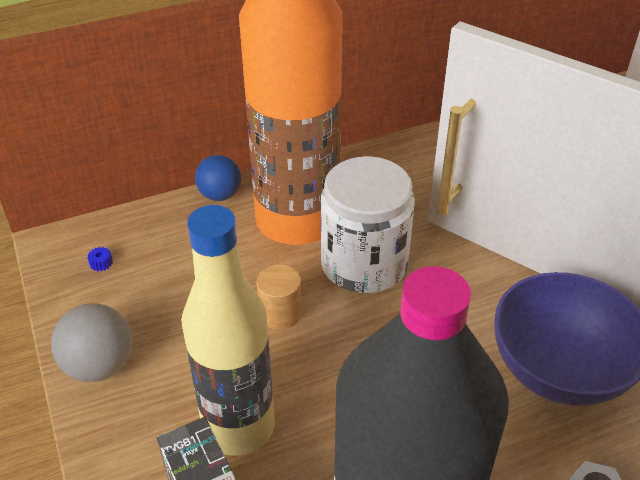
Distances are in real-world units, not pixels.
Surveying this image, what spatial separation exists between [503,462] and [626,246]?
21.9cm

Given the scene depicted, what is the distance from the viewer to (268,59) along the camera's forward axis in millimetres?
670

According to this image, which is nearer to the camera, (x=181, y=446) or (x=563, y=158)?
(x=181, y=446)

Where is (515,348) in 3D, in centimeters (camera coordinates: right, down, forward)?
(17.2, 9.6, 71.0)

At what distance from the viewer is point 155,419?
2.205ft

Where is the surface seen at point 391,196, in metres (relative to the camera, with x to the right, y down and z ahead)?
(0.063, -0.038, 0.710)

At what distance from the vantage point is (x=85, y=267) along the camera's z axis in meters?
0.796

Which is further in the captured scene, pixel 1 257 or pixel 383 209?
pixel 1 257

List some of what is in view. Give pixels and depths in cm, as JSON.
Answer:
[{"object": "ball", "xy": [218, 178], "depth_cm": 83.1}, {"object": "gear", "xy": [100, 259], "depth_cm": 78.7}]

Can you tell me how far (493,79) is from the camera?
68.5 cm

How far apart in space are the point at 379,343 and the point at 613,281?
423 mm

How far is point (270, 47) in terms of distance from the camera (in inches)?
26.02

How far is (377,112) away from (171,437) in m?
0.634

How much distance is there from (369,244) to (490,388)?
33.8 centimetres

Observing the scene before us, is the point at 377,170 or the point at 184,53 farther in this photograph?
the point at 184,53

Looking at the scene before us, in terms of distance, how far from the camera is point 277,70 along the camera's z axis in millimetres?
675

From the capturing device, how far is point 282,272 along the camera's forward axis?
0.727 meters

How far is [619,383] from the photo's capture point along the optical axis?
673mm
